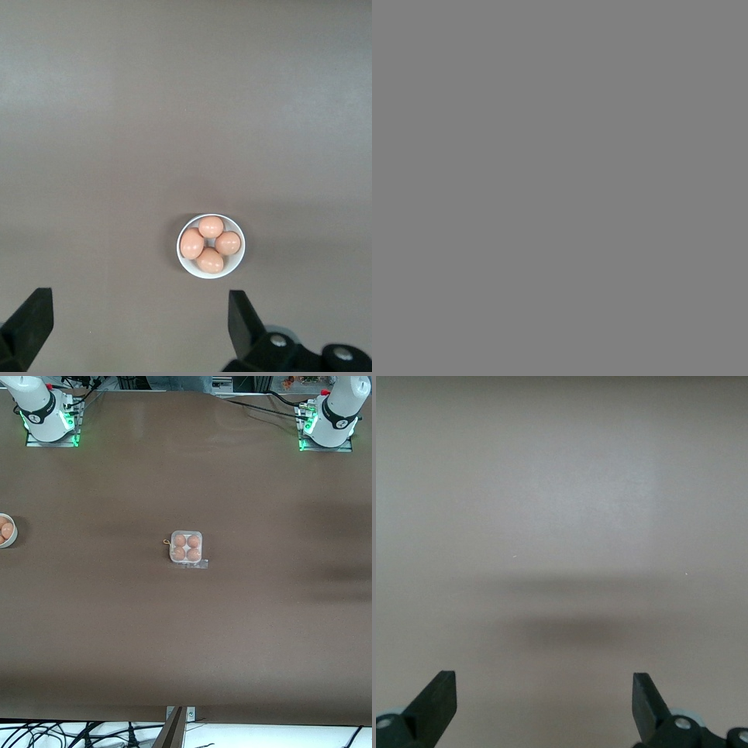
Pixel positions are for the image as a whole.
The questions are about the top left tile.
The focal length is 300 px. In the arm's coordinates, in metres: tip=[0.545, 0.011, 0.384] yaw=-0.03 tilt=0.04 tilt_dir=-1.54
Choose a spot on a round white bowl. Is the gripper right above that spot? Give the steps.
Round white bowl: at (182, 261)
Going straight down, the gripper lands at: (154, 186)
Offset right in the picture ≈ 0.048 m
Offset up in the picture ≈ -0.129 m
Picture right, in the arm's axes = (cos(yaw), sin(yaw)) = (cos(-0.03), sin(-0.03)) = (1.000, -0.030)
Picture up, in the arm's axes = (-sin(yaw), cos(yaw)) = (0.030, 1.000)
Move = offset right × picture right + offset up × picture up = 0.048 × (1.000, -0.030) + (-0.129) × (0.030, 1.000) = (0.044, -0.130) m
Target = tip + move = (0.545, 0.011) + (0.044, -0.130) = (0.589, -0.119) m
Length of the move = √(0.044² + (-0.130)²) = 0.137 m
Lined up (within 0.02 m)? 0.137 ≥ 0.02, so no
